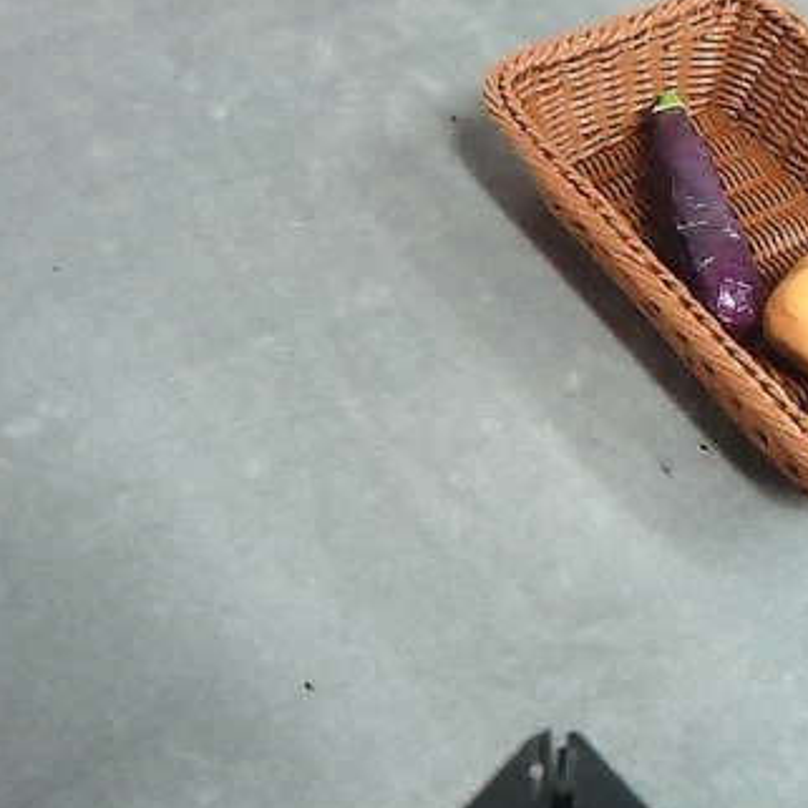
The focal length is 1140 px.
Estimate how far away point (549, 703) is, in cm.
46.1
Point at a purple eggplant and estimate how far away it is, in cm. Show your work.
Pixel: (713, 255)
Edges: (666, 230), (728, 204)
Apparent size = sqrt((728 - 666)**2 + (230 - 204)**2) = 67 px
True size ~ 3.2 cm
Distance = focal length * true size / apparent size = 1140 * 3.2 / 67 = 54.4 cm
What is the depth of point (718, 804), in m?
0.45
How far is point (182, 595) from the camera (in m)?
0.46
